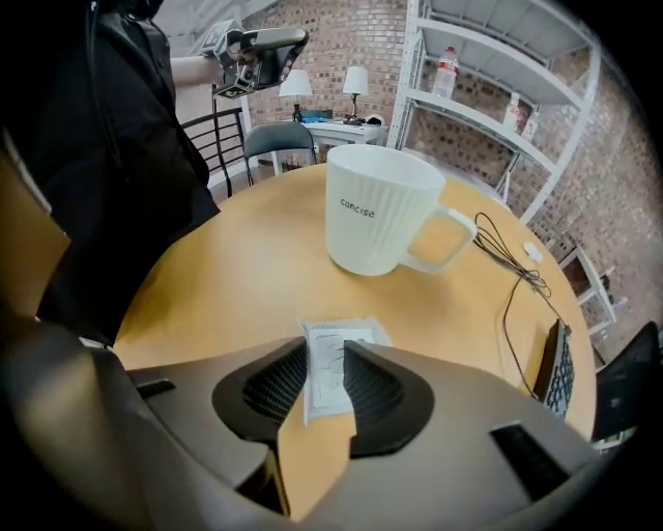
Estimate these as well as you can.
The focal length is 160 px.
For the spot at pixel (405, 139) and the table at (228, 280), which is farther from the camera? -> The spot at pixel (405, 139)
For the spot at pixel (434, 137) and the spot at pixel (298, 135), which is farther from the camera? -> The spot at pixel (434, 137)
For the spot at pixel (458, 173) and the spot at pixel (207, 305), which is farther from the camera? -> The spot at pixel (458, 173)
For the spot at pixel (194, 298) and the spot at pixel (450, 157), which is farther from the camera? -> The spot at pixel (450, 157)
